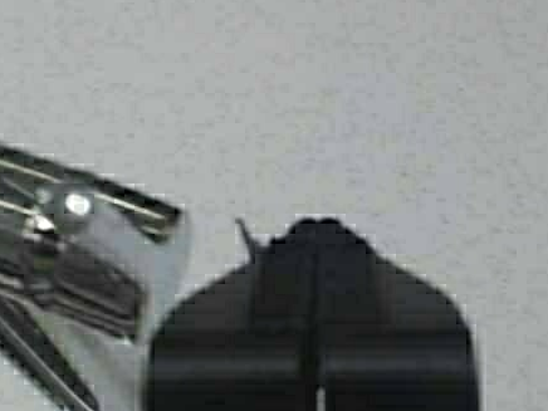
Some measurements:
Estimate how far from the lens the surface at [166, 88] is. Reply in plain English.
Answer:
The scene depth at the surface at [166, 88] is 513 mm.
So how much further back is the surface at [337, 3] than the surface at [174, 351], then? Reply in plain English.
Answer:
Depth-wise, the surface at [337, 3] exceeds the surface at [174, 351] by 451 mm.
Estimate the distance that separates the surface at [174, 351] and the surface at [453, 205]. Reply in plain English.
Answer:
Measured point to point, the surface at [174, 351] and the surface at [453, 205] are 360 mm apart.
